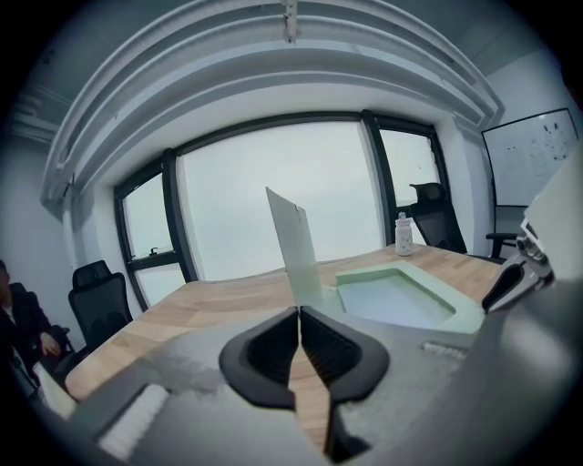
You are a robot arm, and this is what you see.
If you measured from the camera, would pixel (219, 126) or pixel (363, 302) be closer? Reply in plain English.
That's pixel (363, 302).

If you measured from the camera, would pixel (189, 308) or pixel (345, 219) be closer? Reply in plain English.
That's pixel (189, 308).

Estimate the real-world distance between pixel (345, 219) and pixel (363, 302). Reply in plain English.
roughly 80.4 cm

